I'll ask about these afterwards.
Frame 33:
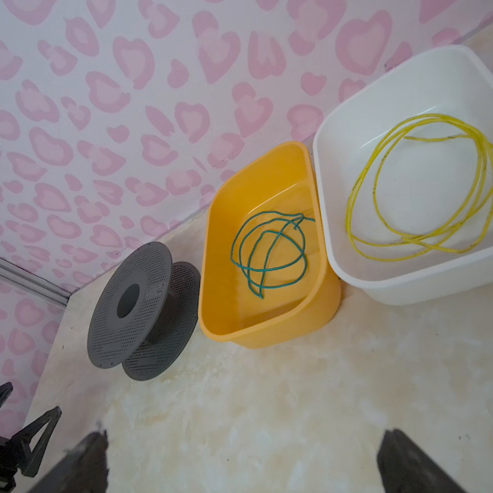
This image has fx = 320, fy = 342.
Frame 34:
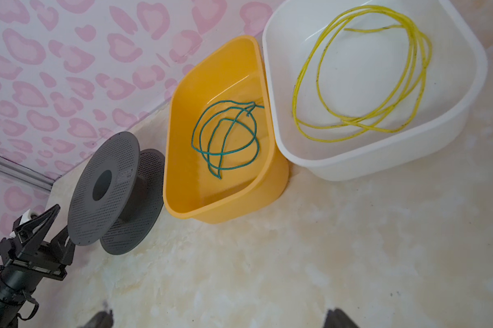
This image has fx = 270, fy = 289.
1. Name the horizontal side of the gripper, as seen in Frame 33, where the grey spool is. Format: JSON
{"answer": "left"}
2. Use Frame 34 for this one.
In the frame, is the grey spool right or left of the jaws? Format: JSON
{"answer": "left"}
